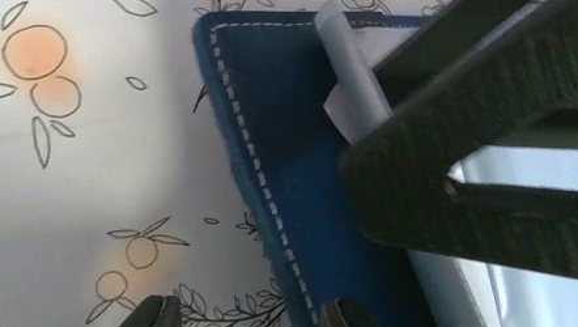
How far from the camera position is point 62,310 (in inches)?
4.28

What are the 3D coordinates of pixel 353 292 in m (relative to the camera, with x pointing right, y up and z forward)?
(0.012, -0.025, 0.116)

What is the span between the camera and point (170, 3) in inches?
4.96

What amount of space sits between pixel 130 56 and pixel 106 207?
0.033 m

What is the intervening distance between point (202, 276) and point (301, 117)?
0.134ft

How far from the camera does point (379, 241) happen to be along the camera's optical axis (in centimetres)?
8.9

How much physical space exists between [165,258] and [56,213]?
0.080 feet

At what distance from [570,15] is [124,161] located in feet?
0.282

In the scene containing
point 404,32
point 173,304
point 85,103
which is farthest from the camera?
point 404,32

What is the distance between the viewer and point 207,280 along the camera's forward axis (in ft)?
0.409

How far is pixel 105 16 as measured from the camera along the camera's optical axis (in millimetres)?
118

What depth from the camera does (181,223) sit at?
0.123 m

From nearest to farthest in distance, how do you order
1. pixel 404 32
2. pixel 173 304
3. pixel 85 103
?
pixel 173 304 → pixel 85 103 → pixel 404 32

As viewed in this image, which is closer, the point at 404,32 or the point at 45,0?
the point at 45,0

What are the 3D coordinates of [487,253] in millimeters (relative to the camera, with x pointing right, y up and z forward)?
(28, -12, 83)

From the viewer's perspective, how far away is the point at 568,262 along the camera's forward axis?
8.0cm

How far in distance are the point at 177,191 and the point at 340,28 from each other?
50 mm

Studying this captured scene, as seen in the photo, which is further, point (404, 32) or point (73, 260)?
point (404, 32)

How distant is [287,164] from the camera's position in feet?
0.378

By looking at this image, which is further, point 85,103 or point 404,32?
point 404,32

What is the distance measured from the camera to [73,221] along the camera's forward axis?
111 mm

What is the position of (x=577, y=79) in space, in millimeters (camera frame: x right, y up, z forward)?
(34, 10, 70)

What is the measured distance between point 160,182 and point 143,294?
2.4 cm
